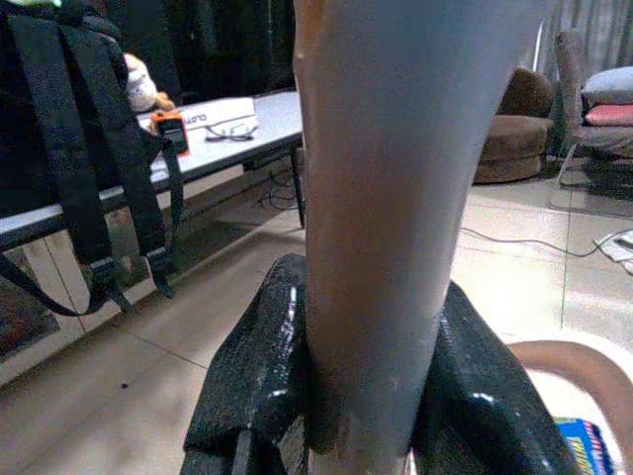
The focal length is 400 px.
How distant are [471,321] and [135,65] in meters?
0.71

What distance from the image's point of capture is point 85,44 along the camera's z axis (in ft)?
1.50

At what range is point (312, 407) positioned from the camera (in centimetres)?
6.5

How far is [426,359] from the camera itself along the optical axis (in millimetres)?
60

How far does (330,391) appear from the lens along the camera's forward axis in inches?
2.44

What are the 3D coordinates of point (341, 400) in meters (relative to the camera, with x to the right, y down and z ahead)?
(0.003, 0.025, 0.061)

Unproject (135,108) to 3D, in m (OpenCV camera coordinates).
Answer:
(-0.312, -0.221, 0.680)

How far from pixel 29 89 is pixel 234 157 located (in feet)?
1.20

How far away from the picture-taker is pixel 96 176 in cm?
51.0

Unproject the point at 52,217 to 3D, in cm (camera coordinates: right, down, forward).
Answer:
(-34.7, -2.7, 52.0)

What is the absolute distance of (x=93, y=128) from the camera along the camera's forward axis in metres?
0.49

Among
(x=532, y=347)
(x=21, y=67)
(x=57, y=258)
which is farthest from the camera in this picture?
(x=57, y=258)

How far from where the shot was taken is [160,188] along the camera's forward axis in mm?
645

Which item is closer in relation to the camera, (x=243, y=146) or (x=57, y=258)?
(x=243, y=146)

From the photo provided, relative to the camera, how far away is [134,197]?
51.5 cm

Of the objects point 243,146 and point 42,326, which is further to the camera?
point 42,326

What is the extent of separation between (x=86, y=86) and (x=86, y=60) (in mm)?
28

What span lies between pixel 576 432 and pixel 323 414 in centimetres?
57.5

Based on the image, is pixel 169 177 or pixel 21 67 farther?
pixel 169 177

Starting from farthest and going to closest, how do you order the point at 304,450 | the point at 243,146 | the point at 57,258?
the point at 57,258, the point at 243,146, the point at 304,450

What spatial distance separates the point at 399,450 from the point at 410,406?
1.0cm

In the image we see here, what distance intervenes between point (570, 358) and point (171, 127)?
0.76m

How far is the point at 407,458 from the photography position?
2.82 inches
